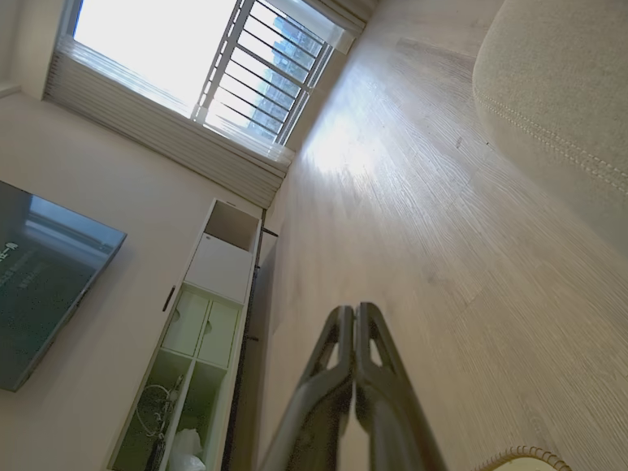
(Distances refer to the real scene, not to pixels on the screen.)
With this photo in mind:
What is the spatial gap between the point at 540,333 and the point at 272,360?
1375mm

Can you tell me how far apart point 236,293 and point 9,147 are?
6.352ft

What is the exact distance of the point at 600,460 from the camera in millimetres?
443

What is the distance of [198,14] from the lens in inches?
133.61

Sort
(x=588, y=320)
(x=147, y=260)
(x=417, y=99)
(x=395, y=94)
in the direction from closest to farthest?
1. (x=588, y=320)
2. (x=417, y=99)
3. (x=395, y=94)
4. (x=147, y=260)

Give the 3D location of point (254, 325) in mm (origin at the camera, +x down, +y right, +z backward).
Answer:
(523, -338, -2352)

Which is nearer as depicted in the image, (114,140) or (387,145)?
(387,145)

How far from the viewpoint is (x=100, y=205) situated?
272.6cm

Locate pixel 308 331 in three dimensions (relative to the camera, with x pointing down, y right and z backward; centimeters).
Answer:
(37.7, -2.0, -156.1)

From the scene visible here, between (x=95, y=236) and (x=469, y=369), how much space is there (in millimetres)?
2203

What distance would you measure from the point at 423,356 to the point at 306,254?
121.5 cm

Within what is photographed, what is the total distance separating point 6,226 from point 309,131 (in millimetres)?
2217

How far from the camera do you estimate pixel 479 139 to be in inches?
39.41

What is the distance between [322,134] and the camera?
297.5 centimetres

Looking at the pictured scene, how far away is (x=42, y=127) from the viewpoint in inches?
123.44

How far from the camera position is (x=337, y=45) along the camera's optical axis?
11.151 ft

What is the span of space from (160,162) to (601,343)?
3593 mm

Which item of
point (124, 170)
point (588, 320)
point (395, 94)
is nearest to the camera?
point (588, 320)

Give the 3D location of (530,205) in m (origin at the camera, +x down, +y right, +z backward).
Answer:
(-0.056, 0.412, -0.738)

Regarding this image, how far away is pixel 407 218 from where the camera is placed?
3.881 ft

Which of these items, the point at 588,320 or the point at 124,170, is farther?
the point at 124,170

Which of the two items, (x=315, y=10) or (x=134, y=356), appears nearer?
(x=134, y=356)

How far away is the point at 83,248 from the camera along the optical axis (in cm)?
220.2
